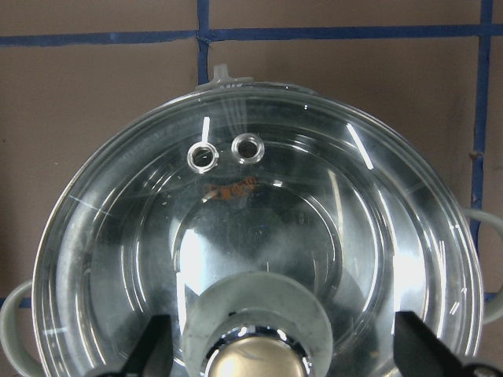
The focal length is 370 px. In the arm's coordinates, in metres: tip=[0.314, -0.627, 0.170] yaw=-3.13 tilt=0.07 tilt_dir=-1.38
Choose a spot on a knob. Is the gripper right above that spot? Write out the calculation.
Knob: at (255, 362)
Going straight down, the gripper lands at: (280, 319)
Error right in the image ≈ -0.010 m
Error up in the image ≈ -0.007 m
Image right, in the arm's axes = (cos(yaw), sin(yaw)) = (cos(-3.13), sin(-3.13)) = (-1.000, -0.012)
Image up, in the arm's axes = (-sin(yaw), cos(yaw)) = (0.012, -1.000)
Move = error right × image right + error up × image up = -0.010 × (-1.000, -0.012) + (-0.007) × (0.012, -1.000) = (0.010, 0.007) m
Goal = tip + move = (0.314, -0.627) + (0.010, 0.007) = (0.324, -0.620) m
Distance to move = √(0.010² + 0.007²) = 0.012 m
Lined up (within 0.02 m)? 0.012 < 0.02, so yes
